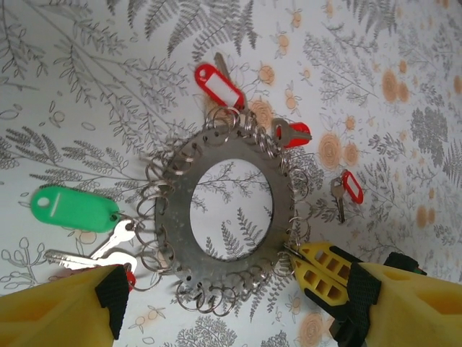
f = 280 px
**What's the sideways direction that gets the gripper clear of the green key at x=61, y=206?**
right

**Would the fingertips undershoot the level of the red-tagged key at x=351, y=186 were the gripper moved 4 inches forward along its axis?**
yep

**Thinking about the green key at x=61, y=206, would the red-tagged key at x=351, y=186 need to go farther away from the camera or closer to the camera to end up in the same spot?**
closer

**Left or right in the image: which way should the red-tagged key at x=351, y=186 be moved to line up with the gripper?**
left

